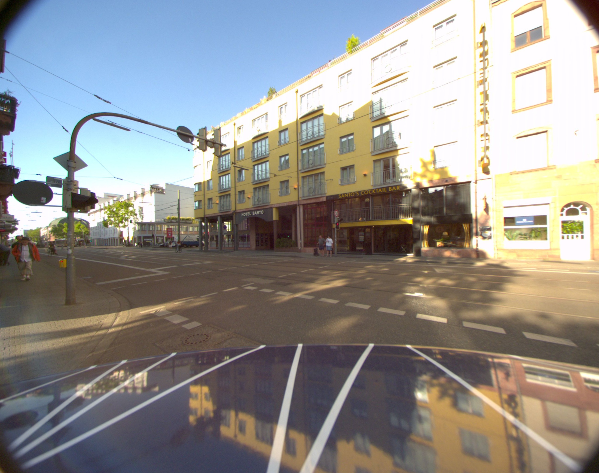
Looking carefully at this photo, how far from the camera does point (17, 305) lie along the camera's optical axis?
539cm

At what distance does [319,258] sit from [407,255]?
21.7 feet

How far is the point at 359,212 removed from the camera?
17.9 m

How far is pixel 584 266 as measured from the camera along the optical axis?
9.93 metres

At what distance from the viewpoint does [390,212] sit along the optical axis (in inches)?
647

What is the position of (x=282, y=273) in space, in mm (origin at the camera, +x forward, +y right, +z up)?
(9921, -883, -1635)

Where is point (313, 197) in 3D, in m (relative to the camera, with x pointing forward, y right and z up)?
(19.89, 1.16, 3.90)

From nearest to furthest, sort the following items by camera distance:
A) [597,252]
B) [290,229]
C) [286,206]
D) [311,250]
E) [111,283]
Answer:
[111,283]
[597,252]
[311,250]
[286,206]
[290,229]

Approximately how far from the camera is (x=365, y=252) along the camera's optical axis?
19.1m

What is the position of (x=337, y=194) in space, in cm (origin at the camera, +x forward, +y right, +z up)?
(1855, 323, 391)

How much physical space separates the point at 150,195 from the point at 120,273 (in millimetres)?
63213

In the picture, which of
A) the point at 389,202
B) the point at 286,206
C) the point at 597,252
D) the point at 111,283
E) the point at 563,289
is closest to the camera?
the point at 563,289

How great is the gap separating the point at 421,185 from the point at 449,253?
492 centimetres

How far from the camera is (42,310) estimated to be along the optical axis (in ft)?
16.5

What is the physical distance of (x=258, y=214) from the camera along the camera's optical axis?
24.7 metres

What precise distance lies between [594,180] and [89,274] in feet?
87.5

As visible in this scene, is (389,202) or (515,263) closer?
(515,263)

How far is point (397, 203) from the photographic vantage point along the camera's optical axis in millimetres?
16118

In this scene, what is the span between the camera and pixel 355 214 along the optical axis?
1814 cm

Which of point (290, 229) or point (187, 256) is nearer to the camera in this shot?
point (187, 256)

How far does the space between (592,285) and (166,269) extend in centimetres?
1766

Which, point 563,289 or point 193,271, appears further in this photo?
point 193,271

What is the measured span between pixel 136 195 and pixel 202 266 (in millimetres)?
76675
